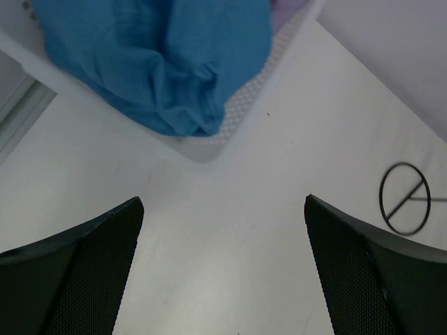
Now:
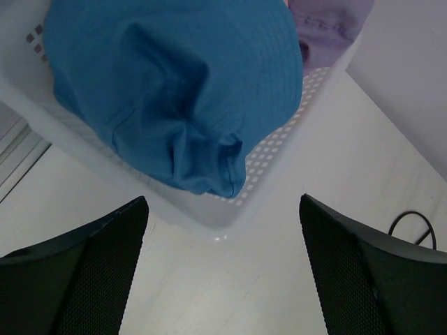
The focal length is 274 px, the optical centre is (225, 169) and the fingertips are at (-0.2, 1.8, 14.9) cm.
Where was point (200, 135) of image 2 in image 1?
[179, 72]
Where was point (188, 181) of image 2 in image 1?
[169, 110]
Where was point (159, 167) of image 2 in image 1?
[142, 94]
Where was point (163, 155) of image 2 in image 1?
[145, 85]
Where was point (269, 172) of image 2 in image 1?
[249, 111]
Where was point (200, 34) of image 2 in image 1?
out of view
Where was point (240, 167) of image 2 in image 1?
[218, 99]
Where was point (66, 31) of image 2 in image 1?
out of view
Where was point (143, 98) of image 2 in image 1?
[118, 25]
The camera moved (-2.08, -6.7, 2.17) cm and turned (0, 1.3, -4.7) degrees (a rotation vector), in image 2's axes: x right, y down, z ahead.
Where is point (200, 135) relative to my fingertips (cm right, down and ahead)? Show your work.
Same point in image 1: (179, 72)
Lens distortion: small
Corrected for the turn = (179, 72) rotated by (0, -1.3, 4.7) degrees = (181, 68)
Parallax in y = 68 − 135 = -67 px
Pixels from centre = 68 − 169 = -101 px
Depth = (focal length × move down − pixels from centre × move ahead) / parallax = (274 × (-6.7) − (-101) × 2.17) / (-67) = (-1835.8 − (-219.17)) / (-67) = -1616.63 / (-67) = 24.1 cm
Right of the camera = (x − centre x) × depth / focal length = (200 − 225) × 24.1 / 274 = -2.2 cm
Down from the camera = (y − centre y) × depth / focal length = (135 − 169) × 24.1 / 274 = -3.0 cm
Offset = (right, down, depth) − fingertips = (-2.2, -3.0, 24.1) − (-0.2, 1.8, 14.9) = (-2.0, -4.8, 9.2) cm
Between the fingers? no
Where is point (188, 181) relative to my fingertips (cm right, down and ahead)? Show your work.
Same point in image 1: (169, 110)
Lens distortion: small
Corrected for the turn = (169, 110) rotated by (0, -1.3, 4.7) degrees = (168, 105)
Parallax in y = 105 − 181 = -76 px
Pixels from centre = 105 − 169 = -64 px
Depth = (focal length × move down − pixels from centre × move ahead) / parallax = (274 × (-6.7) − (-64) × 2.17) / (-76) = (-1835.8 − (-138.88)) / (-76) = -1696.92 / (-76) = 22.3 cm
Right of the camera = (x − centre x) × depth / focal length = (188 − 225) × 22.3 / 274 = -3.0 cm
Down from the camera = (y − centre y) × depth / focal length = (181 − 169) × 22.3 / 274 = 1.0 cm
Offset = (right, down, depth) − fingertips = (-3.0, 1.0, 22.3) − (-0.2, 1.8, 14.9) = (-2.8, -0.8, 7.4) cm
Between the fingers? no
